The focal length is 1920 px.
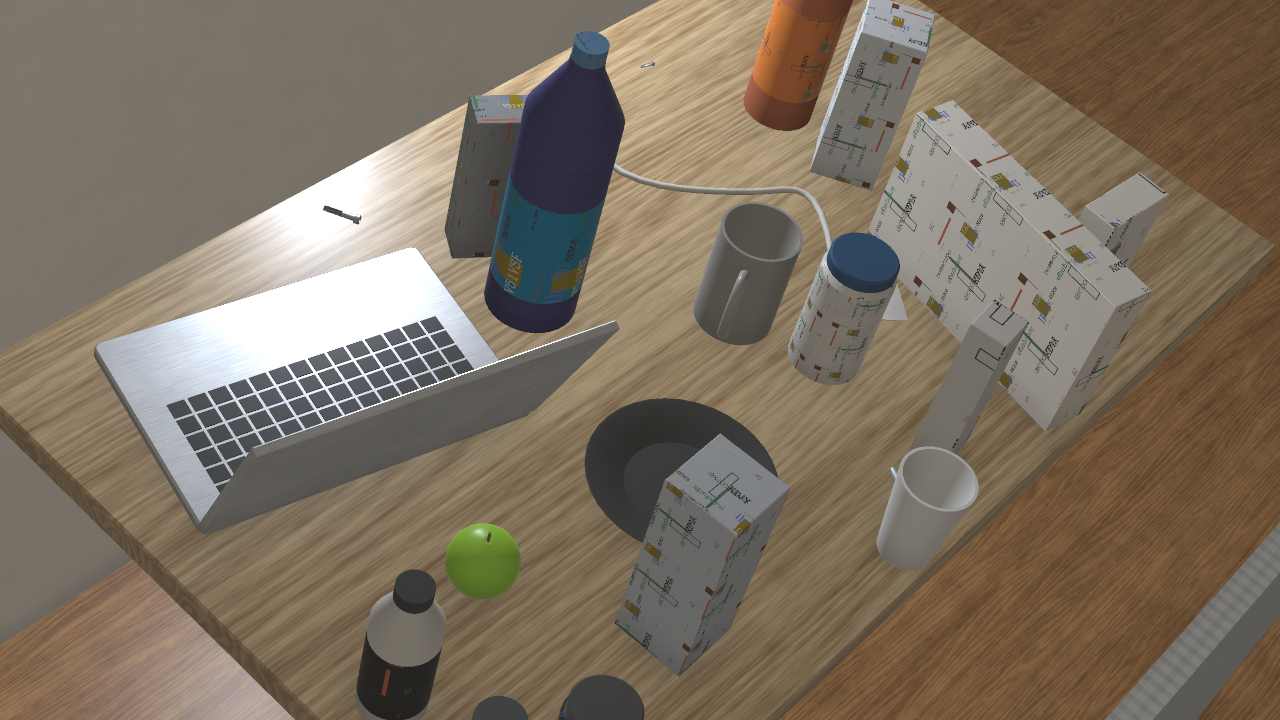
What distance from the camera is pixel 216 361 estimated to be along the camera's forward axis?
1.668 meters

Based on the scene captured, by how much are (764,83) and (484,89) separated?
0.379 metres

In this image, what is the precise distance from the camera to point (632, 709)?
4.648ft

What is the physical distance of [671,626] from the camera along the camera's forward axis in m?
1.535

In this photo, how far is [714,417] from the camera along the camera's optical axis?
173.7cm

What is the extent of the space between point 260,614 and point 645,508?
34.7 cm

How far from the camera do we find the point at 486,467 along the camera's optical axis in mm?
1668

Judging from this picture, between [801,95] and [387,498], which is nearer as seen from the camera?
[387,498]

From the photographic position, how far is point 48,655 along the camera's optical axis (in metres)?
2.192

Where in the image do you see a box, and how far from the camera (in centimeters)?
(971, 378), 169.5 centimeters

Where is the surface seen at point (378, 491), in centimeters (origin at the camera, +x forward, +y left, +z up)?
(162.6, 22.2, -11.1)

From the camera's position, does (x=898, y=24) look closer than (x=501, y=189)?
No

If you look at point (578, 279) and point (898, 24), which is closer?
point (578, 279)

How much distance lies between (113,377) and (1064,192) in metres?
1.036

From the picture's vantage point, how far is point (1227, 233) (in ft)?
6.887

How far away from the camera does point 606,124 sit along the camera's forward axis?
1.621 metres

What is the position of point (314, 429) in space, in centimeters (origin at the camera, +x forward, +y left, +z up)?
(140.9, 23.9, -5.1)

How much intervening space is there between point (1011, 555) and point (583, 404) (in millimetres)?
1042
